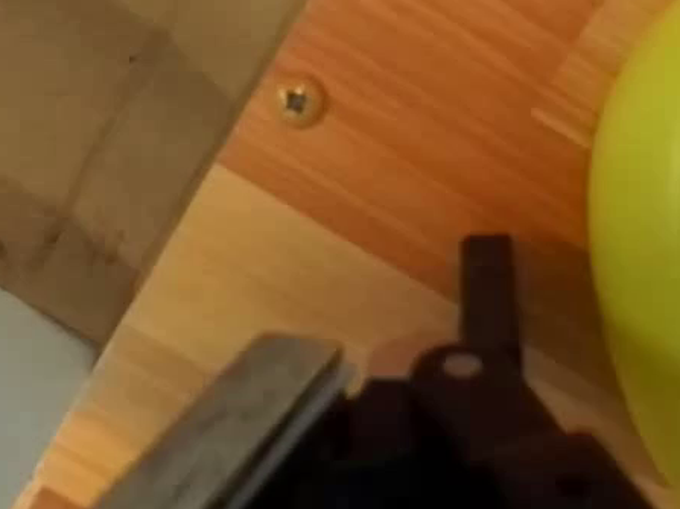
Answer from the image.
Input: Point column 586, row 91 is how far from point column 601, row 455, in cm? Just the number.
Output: 9.3
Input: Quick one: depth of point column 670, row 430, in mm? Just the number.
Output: 166
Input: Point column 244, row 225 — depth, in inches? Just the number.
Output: 7.7
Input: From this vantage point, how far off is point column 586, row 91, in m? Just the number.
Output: 0.180
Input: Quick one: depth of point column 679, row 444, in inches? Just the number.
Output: 6.6
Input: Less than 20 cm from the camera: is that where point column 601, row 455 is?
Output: yes
